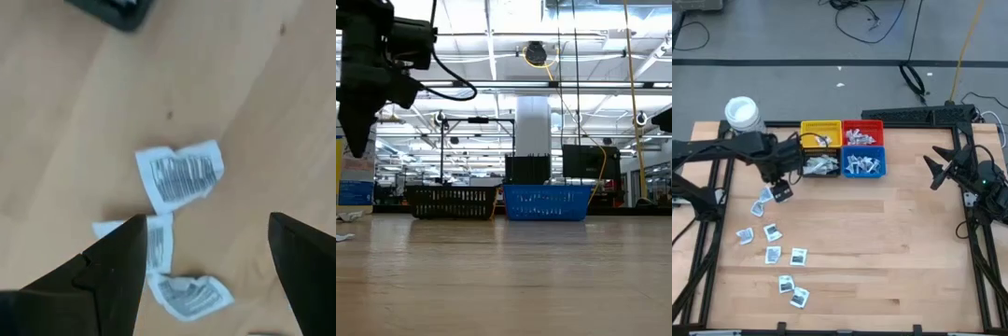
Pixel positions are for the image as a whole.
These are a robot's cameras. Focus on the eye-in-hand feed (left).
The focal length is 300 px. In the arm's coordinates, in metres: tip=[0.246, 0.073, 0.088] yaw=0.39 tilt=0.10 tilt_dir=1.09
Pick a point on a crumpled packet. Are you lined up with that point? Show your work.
Crumpled packet: pixel (179, 175)
Where the gripper would land: (183, 162)
Offset right in the picture ~ -0.002 m
Offset up in the picture ~ -0.010 m
Picture right, in the arm's axes = (cos(yaw), sin(yaw)) = (cos(0.39), sin(0.39)) = (0.925, 0.380)
Picture up, in the arm's axes = (-sin(yaw), cos(yaw)) = (-0.380, 0.925)
Move = offset right * picture right + offset up * picture up = -0.002 * (0.925, 0.380) + (-0.010) * (-0.380, 0.925) = (0.002, -0.010) m
New position = tip + move = (0.246, 0.073) + (0.002, -0.010) = (0.248, 0.063) m
Distance to move = sqrt(0.002**2 + (-0.010)**2) = 0.010 m
Lined up (within 0.02 m)? 0.010 < 0.02, so yes
